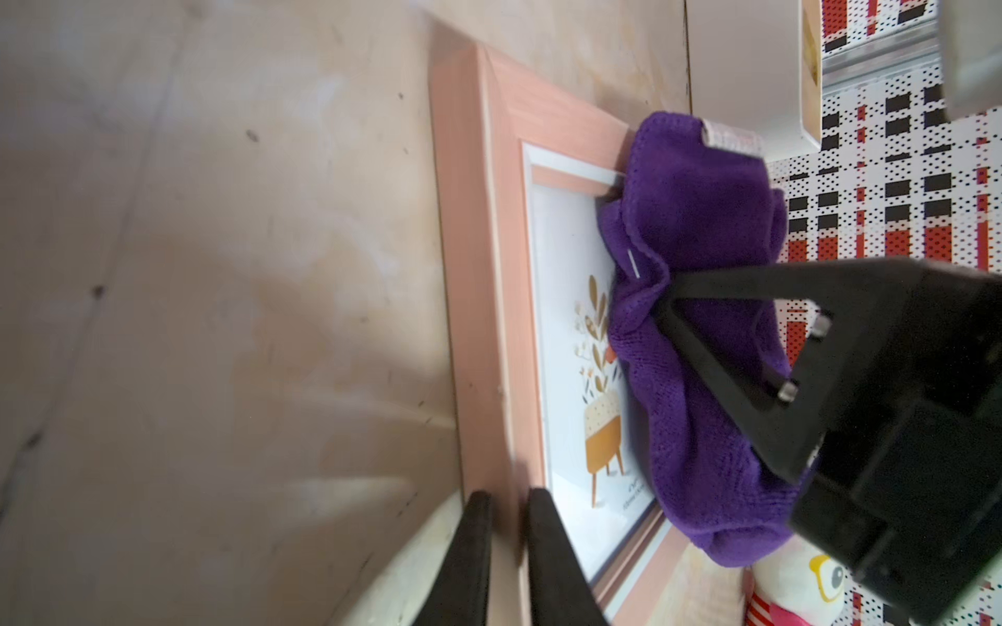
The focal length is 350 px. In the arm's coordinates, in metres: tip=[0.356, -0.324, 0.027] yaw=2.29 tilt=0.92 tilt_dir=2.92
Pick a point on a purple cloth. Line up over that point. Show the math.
Purple cloth: pixel (697, 214)
Going straight down, the gripper lands at: (502, 507)
Gap right in the image ≈ 0.093 m
Gap up in the image ≈ 0.088 m
Image right, in the arm's axes = (cos(yaw), sin(yaw)) = (cos(2.29), sin(2.29)) = (-0.659, 0.752)
Image up, in the arm's axes = (-sin(yaw), cos(yaw)) = (-0.752, -0.659)
Move = gap right · image right + gap up · image up = 0.093 · (-0.659, 0.752) + 0.088 · (-0.752, -0.659) = (-0.127, 0.012) m
Goal = tip + move = (0.356, -0.324) + (-0.127, 0.012) = (0.229, -0.312) m
Length of the move = √((-0.127)² + 0.012²) = 0.128 m
Lined up to begin with (within 0.02 m)? 0.128 ≥ 0.02, so no
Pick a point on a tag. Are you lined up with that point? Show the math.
Tag: pixel (722, 137)
Going straight down, the gripper lands at: (502, 507)
Gap right in the image ≈ 0.094 m
Gap up in the image ≈ 0.116 m
Image right, in the arm's axes = (cos(yaw), sin(yaw)) = (cos(2.29), sin(2.29)) = (-0.659, 0.752)
Image up, in the arm's axes = (-sin(yaw), cos(yaw)) = (-0.752, -0.659)
Move = gap right · image right + gap up · image up = 0.094 · (-0.659, 0.752) + 0.116 · (-0.752, -0.659) = (-0.149, -0.006) m
Goal = tip + move = (0.356, -0.324) + (-0.149, -0.006) = (0.207, -0.330) m
Length of the move = √((-0.149)² + (-0.006)²) = 0.149 m
Lined up (within 0.02 m)? 0.149 ≥ 0.02, so no
